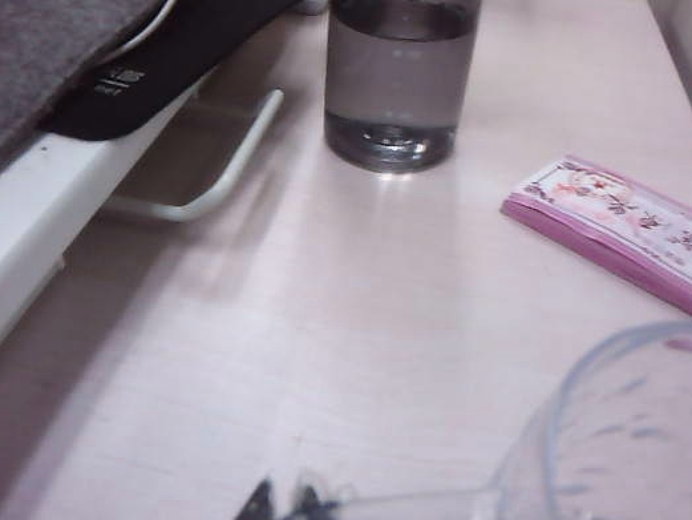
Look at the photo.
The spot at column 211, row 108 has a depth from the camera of 30.5 cm.
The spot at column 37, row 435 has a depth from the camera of 19.0 cm.
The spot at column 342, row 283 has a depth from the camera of 24.5 cm.
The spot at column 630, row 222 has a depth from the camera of 26.8 cm.
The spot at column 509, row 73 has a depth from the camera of 39.4 cm.
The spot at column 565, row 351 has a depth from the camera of 22.5 cm.
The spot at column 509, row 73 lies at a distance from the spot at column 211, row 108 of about 20.0 cm.
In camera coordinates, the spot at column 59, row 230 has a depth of 18.3 cm.
